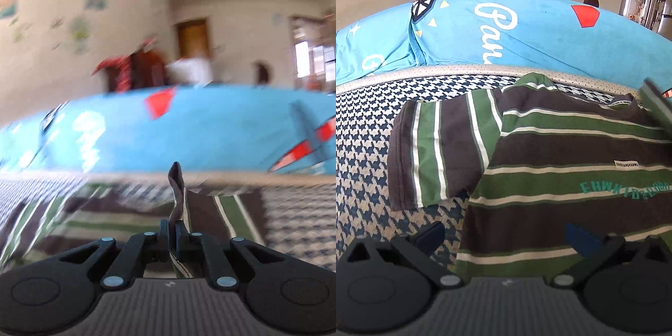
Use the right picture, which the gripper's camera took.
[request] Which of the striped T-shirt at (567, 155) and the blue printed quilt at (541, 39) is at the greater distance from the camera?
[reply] The blue printed quilt
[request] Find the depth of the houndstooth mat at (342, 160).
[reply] 20.4 centimetres
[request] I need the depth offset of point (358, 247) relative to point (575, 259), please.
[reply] -7.4 centimetres
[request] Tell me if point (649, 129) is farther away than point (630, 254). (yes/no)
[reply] Yes
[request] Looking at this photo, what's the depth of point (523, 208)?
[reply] 16.5 centimetres
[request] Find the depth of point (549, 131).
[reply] 22.2 centimetres
